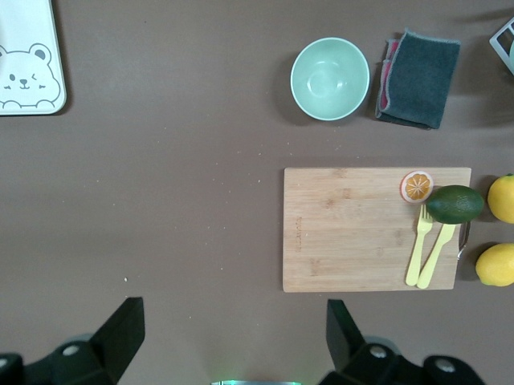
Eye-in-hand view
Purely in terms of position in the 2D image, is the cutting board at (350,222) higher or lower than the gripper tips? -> Higher.
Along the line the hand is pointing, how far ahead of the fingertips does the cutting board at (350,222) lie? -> 39.6 cm.
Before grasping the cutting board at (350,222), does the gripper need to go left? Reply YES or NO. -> NO.
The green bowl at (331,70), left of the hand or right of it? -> Right.
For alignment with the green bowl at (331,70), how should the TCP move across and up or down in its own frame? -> Right 13.1 cm and up 21.9 cm.
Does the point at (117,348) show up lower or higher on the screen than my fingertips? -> Lower.
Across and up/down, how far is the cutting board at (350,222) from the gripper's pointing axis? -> Right 18.1 cm and down 3.9 cm.
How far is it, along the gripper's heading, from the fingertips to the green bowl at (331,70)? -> 36.3 cm.
